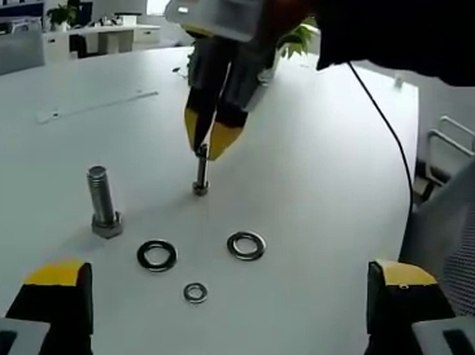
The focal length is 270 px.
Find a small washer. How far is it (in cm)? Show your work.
Pixel: (236, 237)
Opposite edges: (227, 245), (265, 245)
Size in pixels = 265 - 227 = 38 px
Physical size ≈ 3.6 cm
Depth = focal length · physical size / size in pixels = 270 · 3.6 / 38 = 25.6 cm
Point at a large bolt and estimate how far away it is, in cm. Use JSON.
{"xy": [107, 224], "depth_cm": 23.3}
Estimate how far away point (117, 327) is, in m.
0.157
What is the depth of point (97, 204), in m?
0.221
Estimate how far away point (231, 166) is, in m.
0.380
